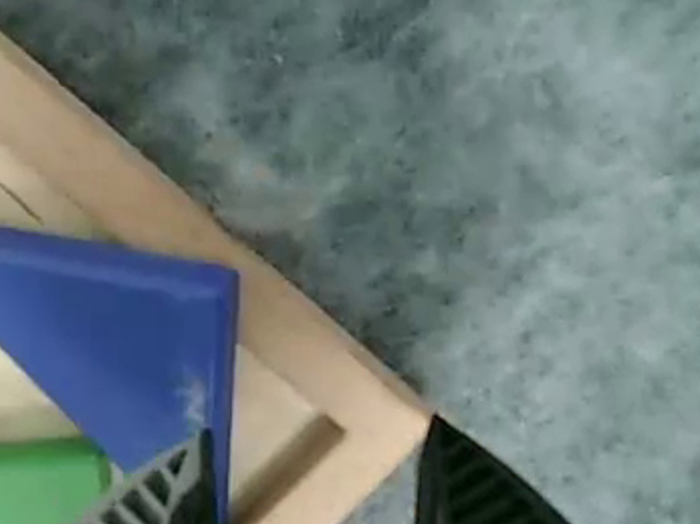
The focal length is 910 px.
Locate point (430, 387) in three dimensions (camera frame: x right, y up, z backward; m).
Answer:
(0.013, -0.020, -0.146)

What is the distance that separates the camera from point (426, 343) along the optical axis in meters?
0.144

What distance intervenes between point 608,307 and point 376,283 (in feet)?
0.121

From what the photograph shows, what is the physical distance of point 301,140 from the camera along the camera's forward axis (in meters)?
0.135

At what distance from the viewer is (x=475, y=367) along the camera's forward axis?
0.477ft

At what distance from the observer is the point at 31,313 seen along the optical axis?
0.123 metres

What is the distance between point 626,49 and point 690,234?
3.0cm

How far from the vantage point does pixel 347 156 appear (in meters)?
0.136

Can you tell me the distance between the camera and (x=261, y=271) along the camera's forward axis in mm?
131

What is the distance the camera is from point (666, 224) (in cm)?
14.3

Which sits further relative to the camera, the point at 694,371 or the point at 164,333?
the point at 694,371

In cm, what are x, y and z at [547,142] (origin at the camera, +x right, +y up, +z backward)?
(2.9, 1.8, -13.9)

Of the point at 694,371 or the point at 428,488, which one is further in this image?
the point at 694,371

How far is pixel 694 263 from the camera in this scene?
145 mm

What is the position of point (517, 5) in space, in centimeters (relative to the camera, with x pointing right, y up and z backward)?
(2.4, 3.6, -13.4)

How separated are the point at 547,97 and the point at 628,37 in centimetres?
1.4

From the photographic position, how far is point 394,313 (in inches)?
5.60

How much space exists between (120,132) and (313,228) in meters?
0.031

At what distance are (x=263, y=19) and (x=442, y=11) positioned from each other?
0.025 metres

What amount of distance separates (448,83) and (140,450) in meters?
0.069
